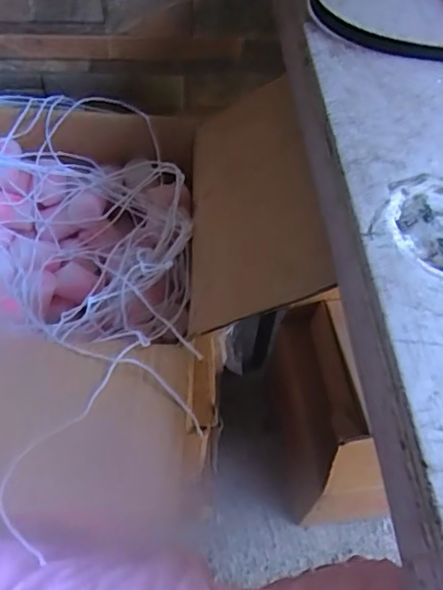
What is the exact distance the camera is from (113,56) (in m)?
0.626

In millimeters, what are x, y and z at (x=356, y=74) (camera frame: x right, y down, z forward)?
(93, -153, 383)

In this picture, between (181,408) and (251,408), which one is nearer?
(181,408)

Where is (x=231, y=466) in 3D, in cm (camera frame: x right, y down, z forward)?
(1.7, 29.2, 99.8)

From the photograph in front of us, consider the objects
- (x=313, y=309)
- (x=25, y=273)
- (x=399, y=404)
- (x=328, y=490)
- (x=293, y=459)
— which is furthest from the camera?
(x=293, y=459)

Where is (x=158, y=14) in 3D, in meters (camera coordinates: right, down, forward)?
(-0.067, -0.298, 0.584)

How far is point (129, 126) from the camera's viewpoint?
1.973 ft

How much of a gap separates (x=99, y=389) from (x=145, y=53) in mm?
399

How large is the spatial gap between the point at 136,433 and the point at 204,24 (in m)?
0.425

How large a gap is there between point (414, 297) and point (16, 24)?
538 mm

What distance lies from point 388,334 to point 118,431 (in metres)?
0.201

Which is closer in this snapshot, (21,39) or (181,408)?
(181,408)

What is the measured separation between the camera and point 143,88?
26.53 inches

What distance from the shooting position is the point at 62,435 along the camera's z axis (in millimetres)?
384

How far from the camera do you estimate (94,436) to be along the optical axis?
1.269 ft

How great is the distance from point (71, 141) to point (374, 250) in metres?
0.419

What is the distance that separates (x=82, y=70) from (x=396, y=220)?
47.5cm

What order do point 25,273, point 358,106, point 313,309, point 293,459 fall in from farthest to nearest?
point 293,459 > point 313,309 > point 25,273 > point 358,106

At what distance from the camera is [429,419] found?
255 mm

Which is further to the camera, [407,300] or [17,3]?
[17,3]

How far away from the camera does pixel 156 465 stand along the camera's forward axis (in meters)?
0.383

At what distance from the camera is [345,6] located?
43.7cm

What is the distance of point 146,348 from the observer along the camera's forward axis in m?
0.438
